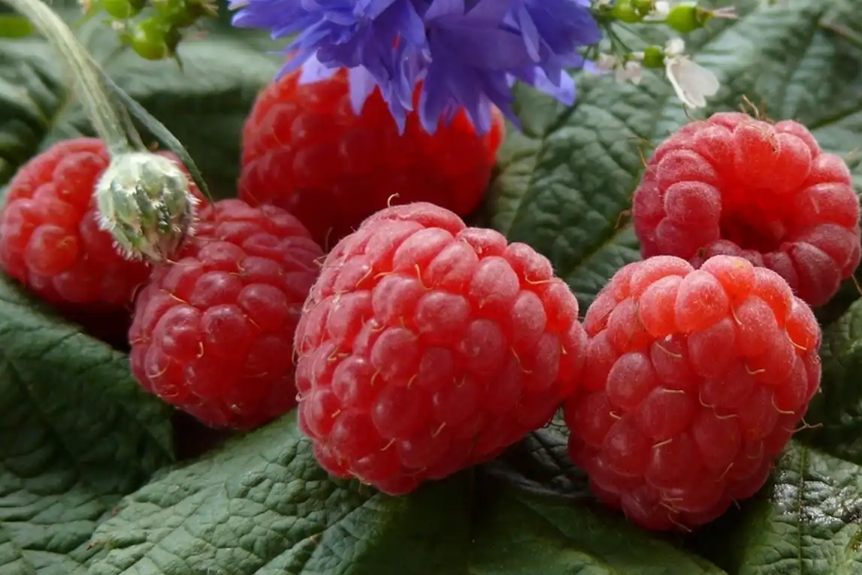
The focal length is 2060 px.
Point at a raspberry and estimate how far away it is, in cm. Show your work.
Position in the image: (432, 349)
Opposite edges: (302, 430), (550, 268)
Span in pixels = sqrt((550 - 302)**2 + (430 - 268)**2) = 296 px
Real span ~ 2.0 cm
Depth = focal length * real span / span in pixels = 2060 * 2.0 / 296 = 13.9 cm
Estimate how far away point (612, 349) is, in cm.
14.2
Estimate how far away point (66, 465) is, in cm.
15.5
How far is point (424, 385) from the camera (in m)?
0.137
